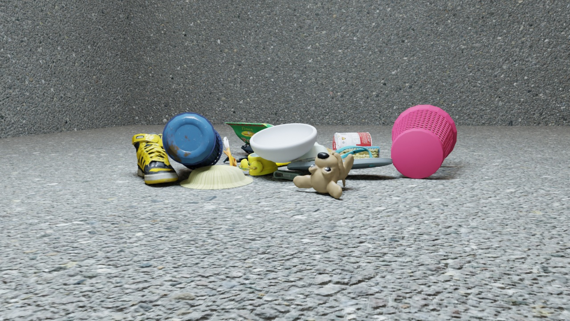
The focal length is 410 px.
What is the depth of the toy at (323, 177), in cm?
90.3
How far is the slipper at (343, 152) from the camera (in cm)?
106.3
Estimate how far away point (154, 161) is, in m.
1.040
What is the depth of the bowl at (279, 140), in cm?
107.2
